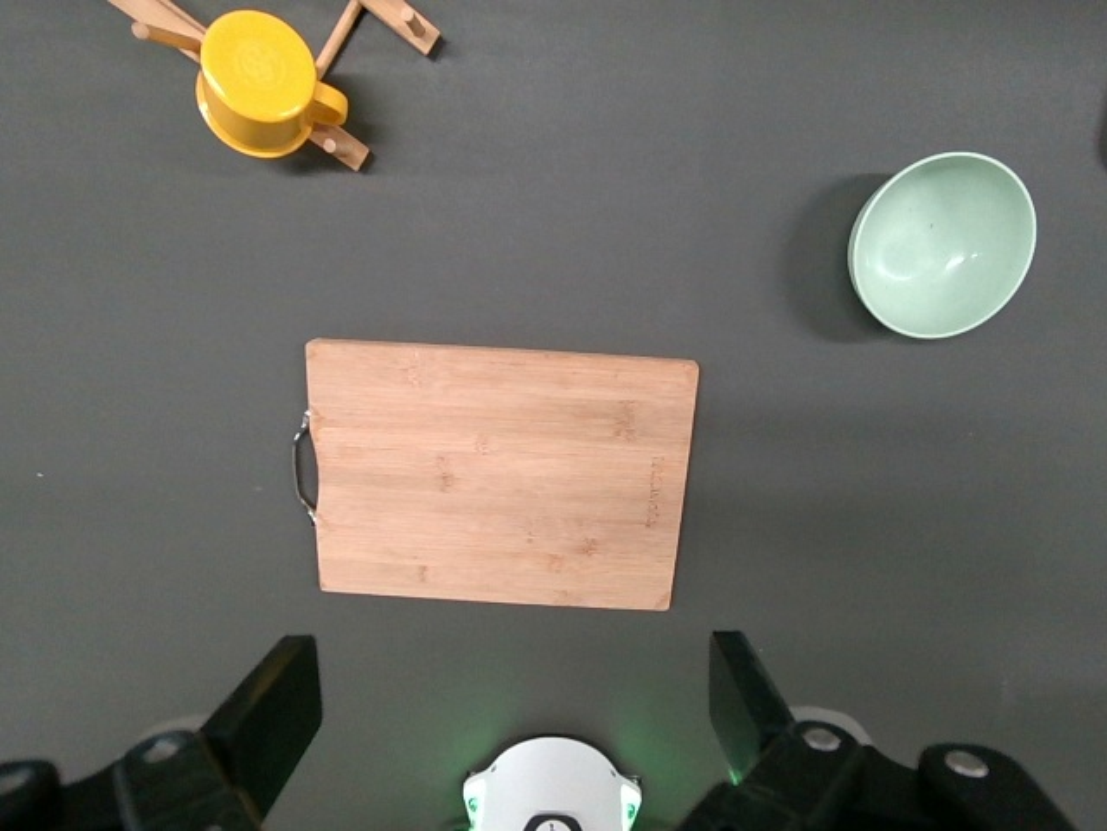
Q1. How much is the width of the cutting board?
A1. roughly 328 mm

